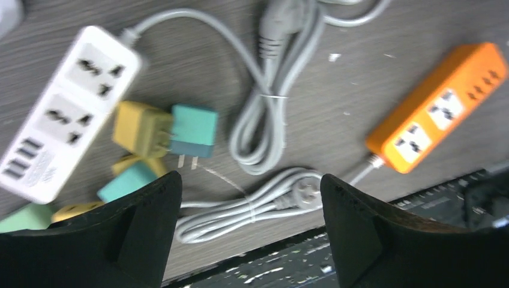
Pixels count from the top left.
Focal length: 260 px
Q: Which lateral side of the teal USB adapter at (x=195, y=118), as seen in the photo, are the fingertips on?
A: right
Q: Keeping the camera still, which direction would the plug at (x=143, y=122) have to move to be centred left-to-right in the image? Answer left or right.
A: right
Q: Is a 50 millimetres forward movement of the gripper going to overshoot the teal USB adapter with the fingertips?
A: no
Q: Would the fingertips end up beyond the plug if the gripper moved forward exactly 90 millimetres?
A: yes
